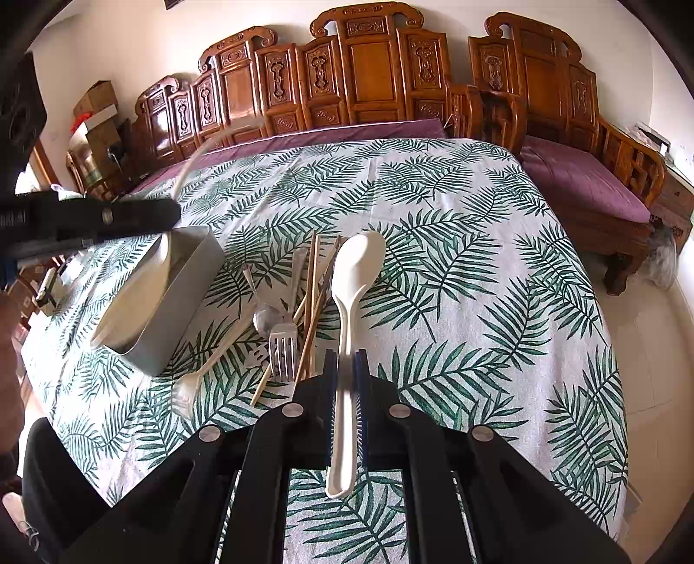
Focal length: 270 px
The true length of the metal fork located at 285,333, not its pixel size, is 54 millimeters.
The distance of the metal spoon located at 266,316 from the metal fork located at 285,333 is about 39 millimeters.
Seen from the camera, of the metal spoon located at 266,316 and the white spoon located at 362,259 the further one is the metal spoon.
The metal fork located at 285,333 has a depth from the camera of 235 millimeters.
